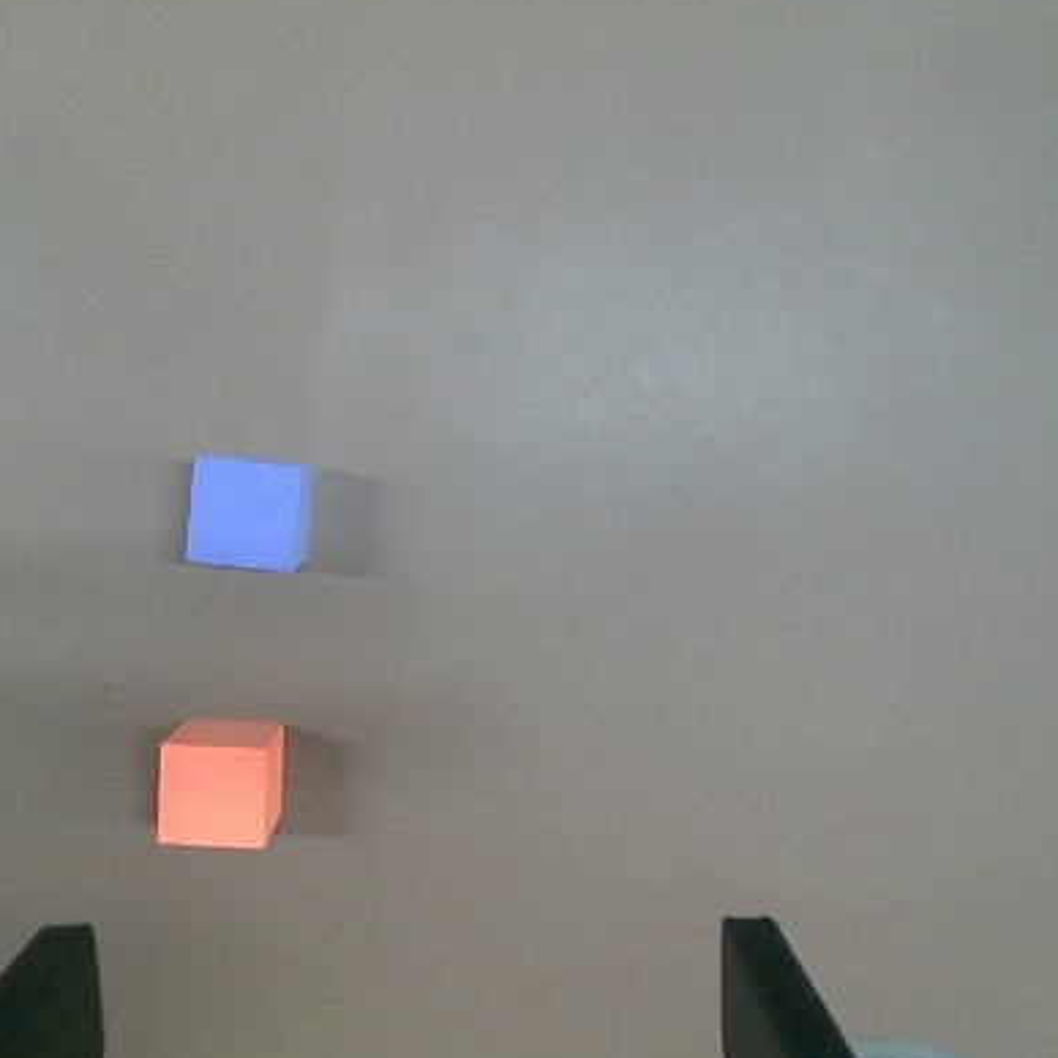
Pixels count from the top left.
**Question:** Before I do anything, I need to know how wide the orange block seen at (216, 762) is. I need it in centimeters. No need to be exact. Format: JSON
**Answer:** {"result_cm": 7}

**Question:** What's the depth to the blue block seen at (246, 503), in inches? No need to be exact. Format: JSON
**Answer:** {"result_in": 23}

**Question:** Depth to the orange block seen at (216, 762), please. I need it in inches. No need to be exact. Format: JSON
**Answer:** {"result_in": 24}

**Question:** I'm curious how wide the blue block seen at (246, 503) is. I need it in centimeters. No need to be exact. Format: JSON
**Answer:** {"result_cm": 7}

